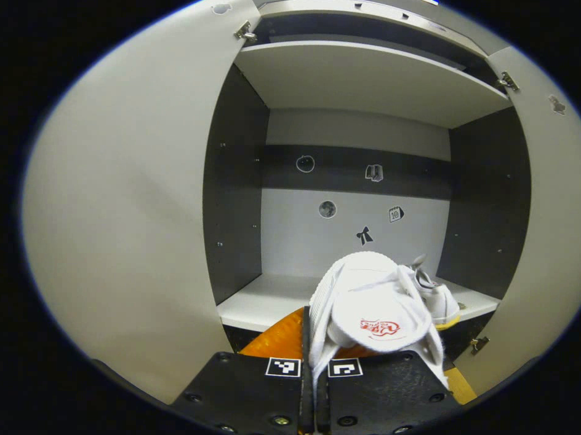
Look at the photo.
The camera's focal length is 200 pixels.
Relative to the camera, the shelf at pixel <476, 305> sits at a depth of 183 mm.
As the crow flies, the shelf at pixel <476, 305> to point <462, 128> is 439 mm.
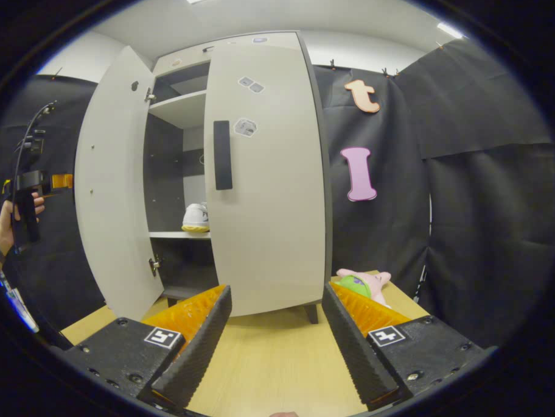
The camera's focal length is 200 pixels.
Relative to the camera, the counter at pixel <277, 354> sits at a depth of 344 mm.
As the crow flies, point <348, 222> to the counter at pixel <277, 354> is 769 mm.
